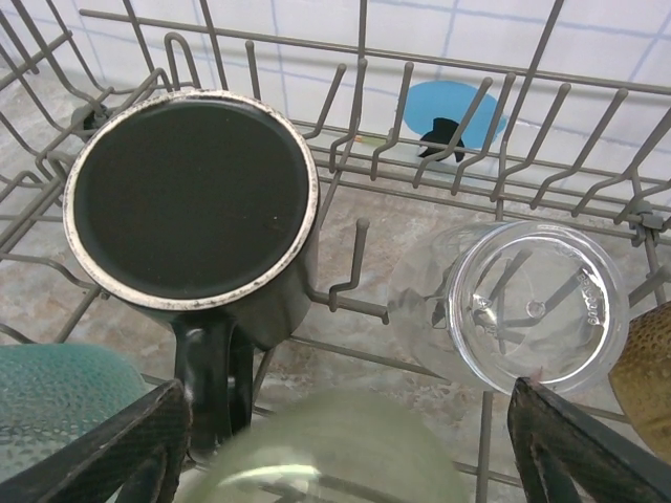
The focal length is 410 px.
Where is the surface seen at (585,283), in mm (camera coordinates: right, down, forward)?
(79, 10, 130)

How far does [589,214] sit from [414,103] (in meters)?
0.163

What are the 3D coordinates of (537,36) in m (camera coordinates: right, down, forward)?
(0.134, -0.146, 0.274)

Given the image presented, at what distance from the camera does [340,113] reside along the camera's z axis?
0.375m

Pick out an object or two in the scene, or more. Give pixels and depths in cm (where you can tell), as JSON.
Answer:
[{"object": "black mug", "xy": [190, 200], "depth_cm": 13.1}, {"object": "teal cup", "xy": [52, 402], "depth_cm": 13.4}, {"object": "amber tumbler", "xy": [645, 367], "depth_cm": 15.5}, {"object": "clear glass", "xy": [535, 304]}, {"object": "blurred pale green cup", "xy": [326, 461]}]

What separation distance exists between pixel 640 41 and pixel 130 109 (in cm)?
29.8

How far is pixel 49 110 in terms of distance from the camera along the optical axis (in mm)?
396

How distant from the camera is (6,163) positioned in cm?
34.8

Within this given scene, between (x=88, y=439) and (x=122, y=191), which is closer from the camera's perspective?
(x=88, y=439)

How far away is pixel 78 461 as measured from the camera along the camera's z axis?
60 mm

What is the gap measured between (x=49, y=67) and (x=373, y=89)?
367 millimetres

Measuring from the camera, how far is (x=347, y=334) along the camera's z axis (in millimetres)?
250

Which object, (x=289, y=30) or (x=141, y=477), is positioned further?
(x=289, y=30)

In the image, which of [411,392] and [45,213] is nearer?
[411,392]

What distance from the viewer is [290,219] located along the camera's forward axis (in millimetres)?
129

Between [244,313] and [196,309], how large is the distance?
0.060 ft

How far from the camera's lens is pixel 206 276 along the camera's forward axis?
0.121 meters

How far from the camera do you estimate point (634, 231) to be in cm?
27.6
